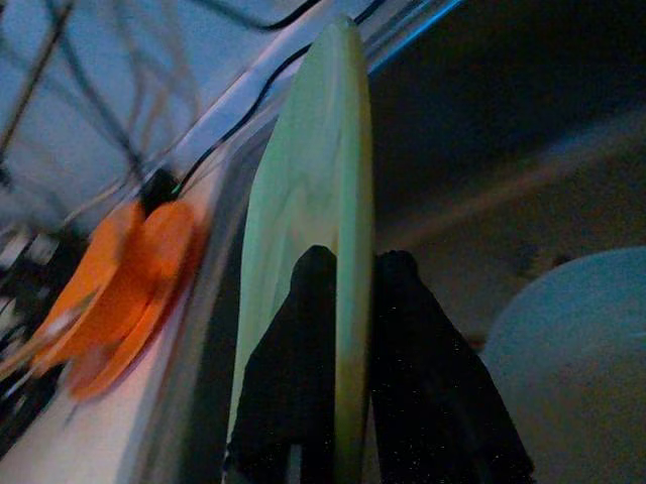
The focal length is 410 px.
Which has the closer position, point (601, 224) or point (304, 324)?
point (304, 324)

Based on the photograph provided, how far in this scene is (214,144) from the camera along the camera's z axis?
0.497m

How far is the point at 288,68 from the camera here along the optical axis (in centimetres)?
42.6

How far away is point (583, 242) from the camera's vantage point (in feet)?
1.044

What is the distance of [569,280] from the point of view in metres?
0.280

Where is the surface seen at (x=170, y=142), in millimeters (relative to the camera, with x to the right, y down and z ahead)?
(-201, -124, 528)

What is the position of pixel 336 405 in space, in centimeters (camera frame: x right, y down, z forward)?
(0.2, 2.6, 6.1)

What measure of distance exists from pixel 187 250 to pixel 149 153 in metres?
0.214

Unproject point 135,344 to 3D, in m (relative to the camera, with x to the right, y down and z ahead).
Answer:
(-0.172, 0.099, 0.367)

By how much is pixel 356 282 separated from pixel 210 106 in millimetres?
472

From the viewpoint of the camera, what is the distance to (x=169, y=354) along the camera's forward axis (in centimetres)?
32.1

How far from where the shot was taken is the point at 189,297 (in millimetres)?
348

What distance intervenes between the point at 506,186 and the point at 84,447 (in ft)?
1.471

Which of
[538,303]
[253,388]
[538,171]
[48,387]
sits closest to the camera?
[253,388]

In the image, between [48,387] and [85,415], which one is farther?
[48,387]

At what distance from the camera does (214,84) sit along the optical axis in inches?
18.22

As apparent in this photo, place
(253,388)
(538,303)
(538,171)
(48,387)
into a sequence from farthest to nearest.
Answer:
(48,387)
(538,171)
(538,303)
(253,388)

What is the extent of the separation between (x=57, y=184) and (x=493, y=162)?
60.9 centimetres

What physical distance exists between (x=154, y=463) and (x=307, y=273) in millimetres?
248

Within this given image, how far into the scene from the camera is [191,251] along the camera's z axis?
15.20 inches

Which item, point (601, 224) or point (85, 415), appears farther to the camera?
point (85, 415)

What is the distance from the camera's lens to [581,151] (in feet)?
1.108

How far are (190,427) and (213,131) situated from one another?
349 millimetres
